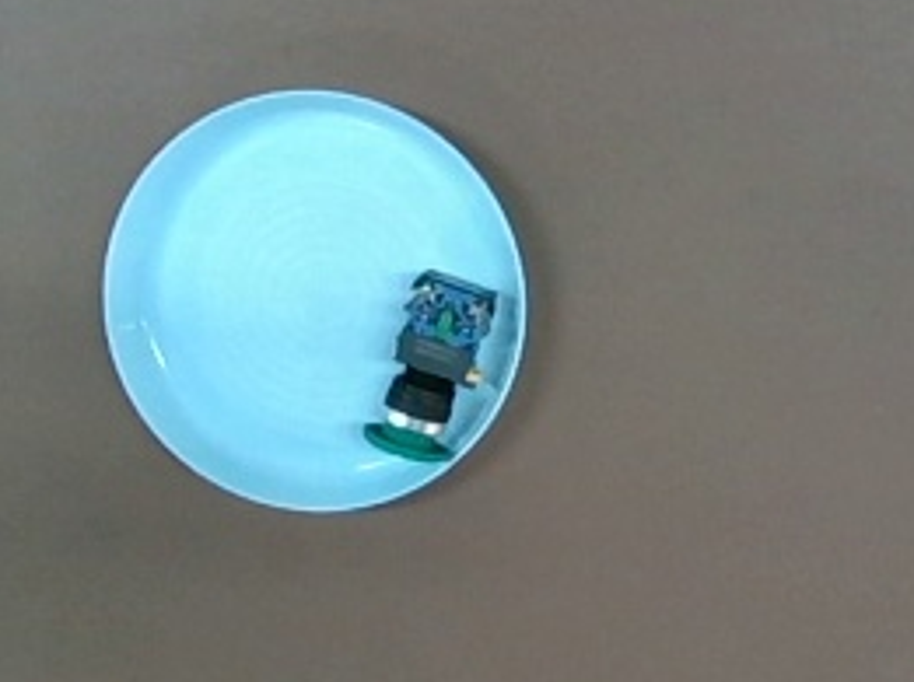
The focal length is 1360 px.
width across the blue plate = 18 centimeters.
the blue plate depth (from camera) = 60 centimeters.
